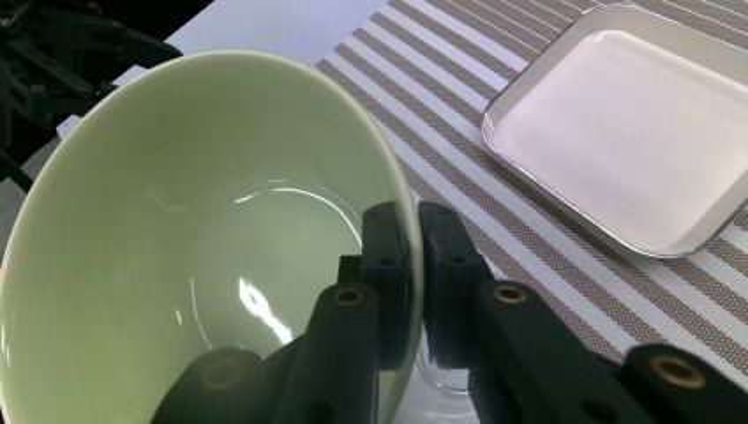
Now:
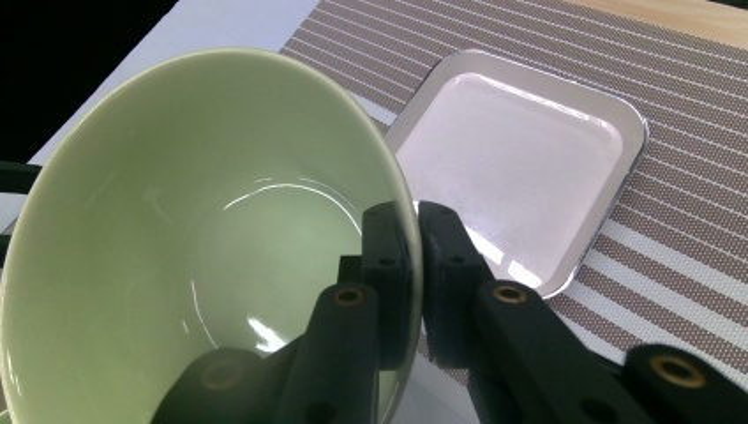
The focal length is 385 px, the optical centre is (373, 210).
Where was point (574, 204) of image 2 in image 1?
[715, 174]
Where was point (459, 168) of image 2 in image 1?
[589, 122]
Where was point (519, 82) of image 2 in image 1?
[671, 44]
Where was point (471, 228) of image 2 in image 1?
[595, 182]
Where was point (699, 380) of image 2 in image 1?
on the gripper
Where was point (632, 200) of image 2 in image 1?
out of view
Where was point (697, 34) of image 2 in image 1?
out of view
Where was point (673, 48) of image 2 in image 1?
out of view
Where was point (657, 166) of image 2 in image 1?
out of view
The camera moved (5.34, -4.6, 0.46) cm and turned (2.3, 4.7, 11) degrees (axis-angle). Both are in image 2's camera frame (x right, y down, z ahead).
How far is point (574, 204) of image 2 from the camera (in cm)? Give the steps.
In image 1: (715, 174)
Lens distortion: small
Without the rotation = (715, 174) rotated by (-2.3, -4.7, -11) degrees = (650, 134)
Parallax in x = 650 − 574 = 76 px
Pixels from centre = 650 − 373 = 277 px
Depth = (focal length × move right − pixels from centre × move ahead) / parallax = (385 × 5.34 − 277 × 0.46) / 76 = (2055.9 − 127.42) / 76 = 1928.48 / 76 = 25.4 cm
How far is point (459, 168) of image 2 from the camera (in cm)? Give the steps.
In image 1: (589, 122)
Lens distortion: small
Without the rotation = (589, 122) rotated by (-2.3, -4.7, -11) degrees = (530, 107)
Parallax in x = 530 − 459 = 71 px
Pixels from centre = 530 − 373 = 157 px
Depth = (focal length × move right − pixels from centre × move ahead) / parallax = (385 × 5.34 − 157 × 0.46) / 71 = (2055.9 − 72.22) / 71 = 1983.68 / 71 = 27.9 cm
